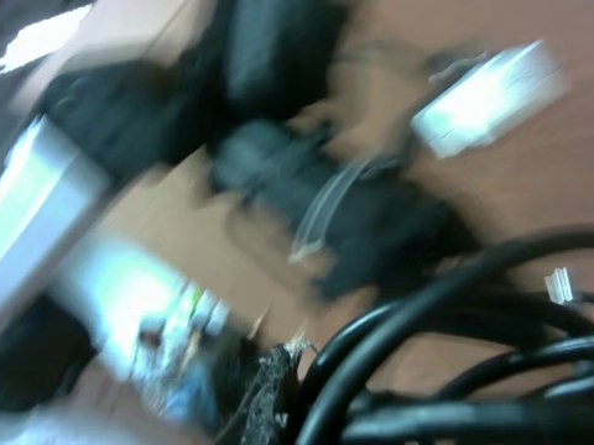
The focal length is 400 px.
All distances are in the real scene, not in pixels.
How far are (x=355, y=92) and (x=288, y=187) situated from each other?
83.7 centimetres

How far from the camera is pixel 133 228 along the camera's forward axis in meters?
0.943

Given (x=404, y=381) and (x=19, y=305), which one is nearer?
(x=19, y=305)

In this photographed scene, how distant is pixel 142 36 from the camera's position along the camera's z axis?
93.7cm

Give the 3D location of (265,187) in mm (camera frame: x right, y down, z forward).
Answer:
(-16, -18, 208)

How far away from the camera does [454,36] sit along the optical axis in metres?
0.726

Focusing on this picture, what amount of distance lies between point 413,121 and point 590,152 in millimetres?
418

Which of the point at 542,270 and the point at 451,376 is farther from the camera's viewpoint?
the point at 451,376

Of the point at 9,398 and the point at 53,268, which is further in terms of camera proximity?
the point at 9,398

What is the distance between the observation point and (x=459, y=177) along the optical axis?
0.736 metres

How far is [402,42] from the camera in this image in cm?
84.3

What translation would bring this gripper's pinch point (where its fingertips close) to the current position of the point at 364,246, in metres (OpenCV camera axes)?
(0.023, -0.024, 0.075)

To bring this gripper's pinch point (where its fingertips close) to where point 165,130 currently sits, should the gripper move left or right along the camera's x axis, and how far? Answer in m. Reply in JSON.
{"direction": "left", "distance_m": 0.074}

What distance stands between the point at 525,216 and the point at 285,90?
43.6 centimetres

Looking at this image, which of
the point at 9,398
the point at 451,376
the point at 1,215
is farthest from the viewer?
the point at 451,376

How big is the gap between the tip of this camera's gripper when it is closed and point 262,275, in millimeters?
894

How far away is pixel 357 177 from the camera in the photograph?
0.631 ft

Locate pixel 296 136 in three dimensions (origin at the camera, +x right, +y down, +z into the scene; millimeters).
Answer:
(0, -46, 214)

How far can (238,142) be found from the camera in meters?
0.216

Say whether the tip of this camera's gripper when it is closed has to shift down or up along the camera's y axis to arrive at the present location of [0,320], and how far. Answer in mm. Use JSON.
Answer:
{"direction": "down", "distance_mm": 35}

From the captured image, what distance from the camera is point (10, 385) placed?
1.031 feet

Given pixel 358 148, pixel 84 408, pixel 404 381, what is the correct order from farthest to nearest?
pixel 358 148
pixel 404 381
pixel 84 408

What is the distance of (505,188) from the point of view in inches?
22.73

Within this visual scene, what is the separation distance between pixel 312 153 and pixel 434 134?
63 mm

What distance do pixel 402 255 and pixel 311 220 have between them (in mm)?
47

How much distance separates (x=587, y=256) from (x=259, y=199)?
0.355 m

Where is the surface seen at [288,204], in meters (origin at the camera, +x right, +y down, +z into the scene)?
(-0.004, -0.009, 0.201)
